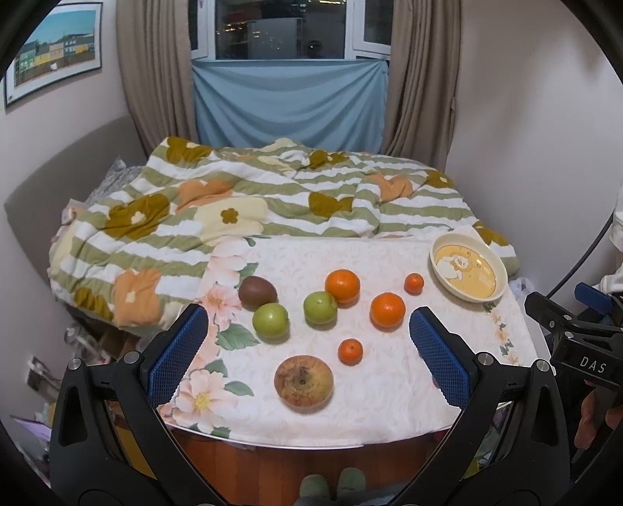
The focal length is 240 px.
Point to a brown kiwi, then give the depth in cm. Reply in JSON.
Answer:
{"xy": [257, 293], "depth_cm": 36.6}

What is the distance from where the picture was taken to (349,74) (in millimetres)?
1278

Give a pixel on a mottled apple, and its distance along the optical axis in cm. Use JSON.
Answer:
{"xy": [304, 382], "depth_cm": 24.2}

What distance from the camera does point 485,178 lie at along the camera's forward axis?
98.6cm

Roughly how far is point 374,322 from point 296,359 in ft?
0.488

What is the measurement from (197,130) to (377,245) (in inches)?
60.65

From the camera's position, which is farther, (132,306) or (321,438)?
(132,306)

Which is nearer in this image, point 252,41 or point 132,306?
point 132,306

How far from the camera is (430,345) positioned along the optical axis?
87mm

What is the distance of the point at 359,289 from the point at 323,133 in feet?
4.640

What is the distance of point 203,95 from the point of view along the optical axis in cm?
129.7

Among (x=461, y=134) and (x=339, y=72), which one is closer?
(x=461, y=134)

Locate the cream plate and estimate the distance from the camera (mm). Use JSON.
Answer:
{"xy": [495, 296], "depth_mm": 351}

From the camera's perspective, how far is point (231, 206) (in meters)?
0.855

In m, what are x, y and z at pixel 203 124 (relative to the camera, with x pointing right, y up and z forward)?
(-0.756, 0.802, 1.434)

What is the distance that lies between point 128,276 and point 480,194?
63.98 inches

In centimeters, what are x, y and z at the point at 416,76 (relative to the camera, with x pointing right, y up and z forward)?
(63.1, 96.5, 108.6)

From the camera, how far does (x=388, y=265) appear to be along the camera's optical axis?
0.463 m

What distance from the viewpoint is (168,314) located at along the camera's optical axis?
23.02 inches

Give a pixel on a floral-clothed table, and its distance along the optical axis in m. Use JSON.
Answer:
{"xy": [389, 409], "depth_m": 0.254}

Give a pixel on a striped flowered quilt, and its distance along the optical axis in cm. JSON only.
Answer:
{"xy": [234, 218], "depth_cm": 83.3}

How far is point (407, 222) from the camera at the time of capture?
35.02 inches
